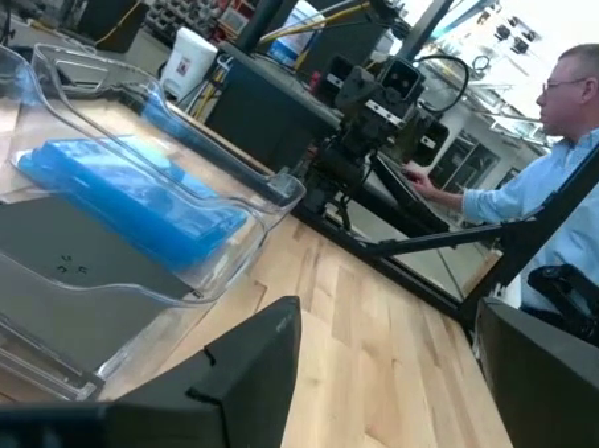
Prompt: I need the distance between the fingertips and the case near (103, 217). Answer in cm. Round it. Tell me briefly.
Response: 28 centimeters, roughly.

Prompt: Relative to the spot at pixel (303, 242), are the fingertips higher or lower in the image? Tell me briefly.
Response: The fingertips are lower in the image.

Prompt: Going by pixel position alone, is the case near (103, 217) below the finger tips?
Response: No.

